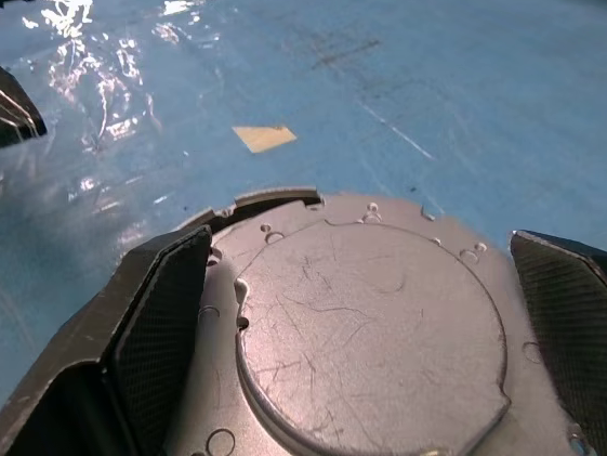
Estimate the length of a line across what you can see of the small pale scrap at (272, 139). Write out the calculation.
Actual size ≈ 2.8 cm
Opposite edges: (243, 140), (296, 139)
Size in pixels = √((296 - 243)² + (140 - 139)²) = 53 px
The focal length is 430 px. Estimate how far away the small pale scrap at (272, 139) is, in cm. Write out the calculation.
Distance from the camera = focal length · actual size / size in pixels = 430 · 2.8 / 53 = 22.7 cm
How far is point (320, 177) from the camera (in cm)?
19.6
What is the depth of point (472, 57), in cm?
26.0
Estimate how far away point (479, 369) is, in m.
0.075
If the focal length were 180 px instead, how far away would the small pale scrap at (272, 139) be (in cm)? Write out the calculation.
Distance from the camera = focal length · actual size / size in pixels = 180 · 2.8 / 53 = 9.5 cm
